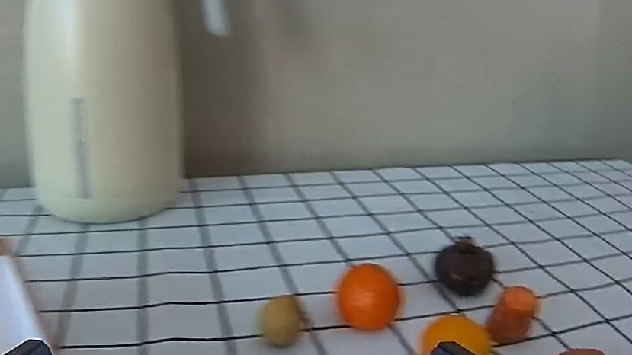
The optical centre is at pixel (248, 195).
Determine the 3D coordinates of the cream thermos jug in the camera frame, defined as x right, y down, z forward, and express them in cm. (-10.8, -11.2, 42.3)
